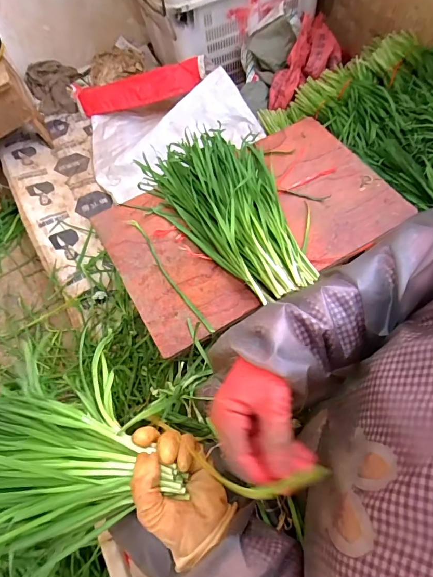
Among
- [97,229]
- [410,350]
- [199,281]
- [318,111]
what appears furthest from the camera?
[318,111]

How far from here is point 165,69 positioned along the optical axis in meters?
1.469

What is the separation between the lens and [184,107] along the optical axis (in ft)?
4.423

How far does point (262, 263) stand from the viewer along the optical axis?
0.681 metres

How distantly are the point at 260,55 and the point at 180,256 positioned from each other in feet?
3.724

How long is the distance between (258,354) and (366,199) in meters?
0.607

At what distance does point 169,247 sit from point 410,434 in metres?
0.611

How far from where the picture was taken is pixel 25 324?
122.1 centimetres

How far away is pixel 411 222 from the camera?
0.396 m

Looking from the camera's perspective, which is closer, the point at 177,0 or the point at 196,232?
the point at 196,232

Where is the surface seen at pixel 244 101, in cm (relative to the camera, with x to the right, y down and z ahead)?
(10.8, -69.4, 139.5)

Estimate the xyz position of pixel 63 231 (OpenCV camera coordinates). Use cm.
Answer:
(-51.6, -19.1, 130.9)

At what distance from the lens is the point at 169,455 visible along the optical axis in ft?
1.162

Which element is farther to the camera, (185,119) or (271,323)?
(185,119)

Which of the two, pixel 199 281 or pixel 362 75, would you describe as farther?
pixel 362 75

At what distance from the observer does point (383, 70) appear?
53.89 inches

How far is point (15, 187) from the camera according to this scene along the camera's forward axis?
4.715ft

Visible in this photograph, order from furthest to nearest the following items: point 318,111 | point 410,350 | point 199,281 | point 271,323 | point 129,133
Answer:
1. point 129,133
2. point 318,111
3. point 199,281
4. point 271,323
5. point 410,350

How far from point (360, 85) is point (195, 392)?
124.1 centimetres

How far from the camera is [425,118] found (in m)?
1.139

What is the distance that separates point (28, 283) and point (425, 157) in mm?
1343

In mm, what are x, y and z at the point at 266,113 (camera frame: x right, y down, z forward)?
(193, -650, 1387)

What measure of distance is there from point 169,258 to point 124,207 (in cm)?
18.0
